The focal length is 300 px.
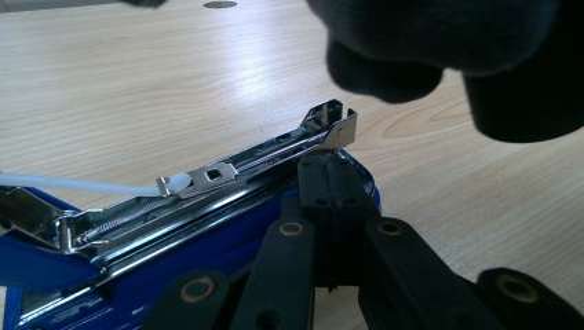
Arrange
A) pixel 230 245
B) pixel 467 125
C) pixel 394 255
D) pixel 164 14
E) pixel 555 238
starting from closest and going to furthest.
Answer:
pixel 394 255 < pixel 230 245 < pixel 555 238 < pixel 467 125 < pixel 164 14

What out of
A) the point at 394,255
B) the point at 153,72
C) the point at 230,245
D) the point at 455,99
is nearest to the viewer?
the point at 394,255

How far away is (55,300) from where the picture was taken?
0.272 ft

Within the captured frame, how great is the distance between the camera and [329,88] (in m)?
0.23

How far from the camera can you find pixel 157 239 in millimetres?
92

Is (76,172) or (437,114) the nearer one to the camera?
(76,172)

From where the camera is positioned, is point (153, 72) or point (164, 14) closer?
point (153, 72)

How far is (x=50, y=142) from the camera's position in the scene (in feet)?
0.57

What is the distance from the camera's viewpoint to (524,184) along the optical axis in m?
0.14

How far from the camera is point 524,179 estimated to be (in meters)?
0.15

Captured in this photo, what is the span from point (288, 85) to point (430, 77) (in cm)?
17.5

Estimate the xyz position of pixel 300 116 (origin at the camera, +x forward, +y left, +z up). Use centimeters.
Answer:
(19.5, -0.6, 3.2)

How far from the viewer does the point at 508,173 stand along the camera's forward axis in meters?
0.15

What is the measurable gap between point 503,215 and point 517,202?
0.041 feet

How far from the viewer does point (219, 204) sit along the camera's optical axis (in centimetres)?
8.6

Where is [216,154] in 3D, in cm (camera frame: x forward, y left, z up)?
(16.5, 4.1, 0.6)

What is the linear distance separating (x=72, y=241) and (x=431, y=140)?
17.2 centimetres

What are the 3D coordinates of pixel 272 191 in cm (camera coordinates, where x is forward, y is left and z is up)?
(9.2, 0.6, -0.8)

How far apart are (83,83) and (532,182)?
0.31 meters

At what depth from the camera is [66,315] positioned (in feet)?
0.27

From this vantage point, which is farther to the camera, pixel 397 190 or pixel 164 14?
pixel 164 14

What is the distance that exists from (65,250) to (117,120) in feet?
0.44

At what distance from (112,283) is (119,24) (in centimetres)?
37.9
